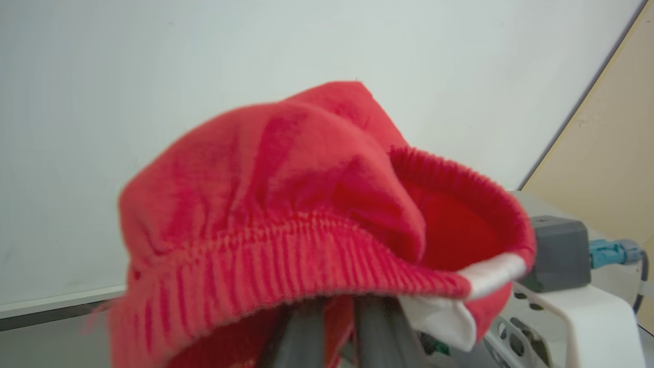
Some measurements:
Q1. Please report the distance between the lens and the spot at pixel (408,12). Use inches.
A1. 23.2 inches.

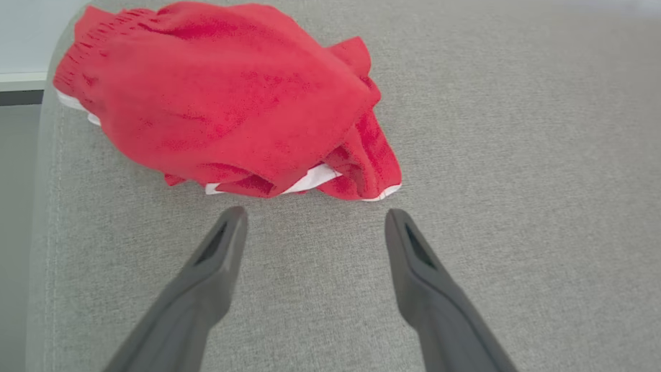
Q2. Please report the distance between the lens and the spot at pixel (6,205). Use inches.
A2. 19.2 inches.

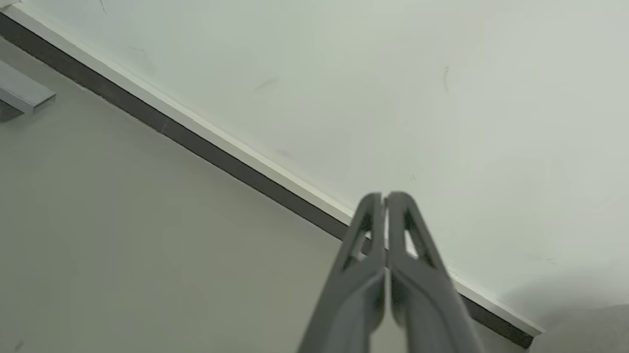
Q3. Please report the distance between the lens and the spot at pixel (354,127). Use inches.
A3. 25.4 inches.

